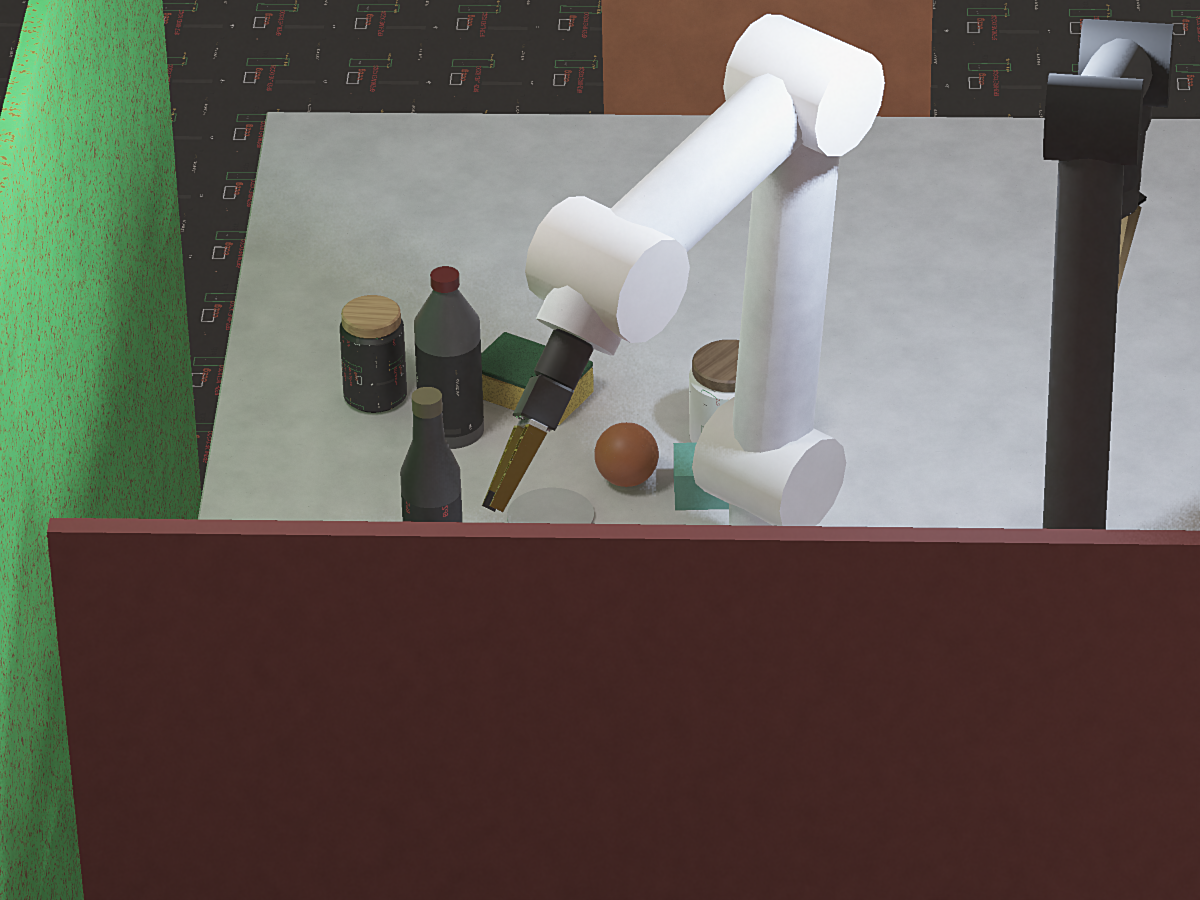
The scene depth at the ball located at x=626, y=454 is 5.5 m.
From where the picture was taken, the jar located at x=373, y=354 is about 5.6 m away.
The actual distance between the bottle located at x=451, y=357 and the jar located at x=373, y=354 is close to 0.1 m.
In the depth comparison of the spot at pixel x=374, y=871 and the bottle located at x=451, y=357, the closer one is the spot at pixel x=374, y=871.
For the spot at pixel x=1002, y=852 versus the spot at pixel x=525, y=246, closer to the camera is the spot at pixel x=1002, y=852.
